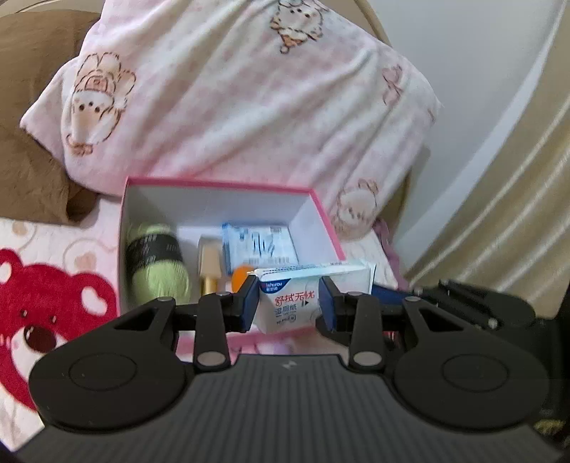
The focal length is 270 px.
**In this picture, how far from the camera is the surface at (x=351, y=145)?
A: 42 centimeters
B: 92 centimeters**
A

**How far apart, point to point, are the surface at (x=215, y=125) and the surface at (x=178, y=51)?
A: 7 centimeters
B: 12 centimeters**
B

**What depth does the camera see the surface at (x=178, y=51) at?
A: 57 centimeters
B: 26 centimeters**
B

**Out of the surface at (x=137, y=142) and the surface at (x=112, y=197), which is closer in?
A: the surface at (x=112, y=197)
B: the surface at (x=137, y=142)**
B

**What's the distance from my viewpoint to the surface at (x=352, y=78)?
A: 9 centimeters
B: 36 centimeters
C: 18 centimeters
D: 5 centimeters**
B

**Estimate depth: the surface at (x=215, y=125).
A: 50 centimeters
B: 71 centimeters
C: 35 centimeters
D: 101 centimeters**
C

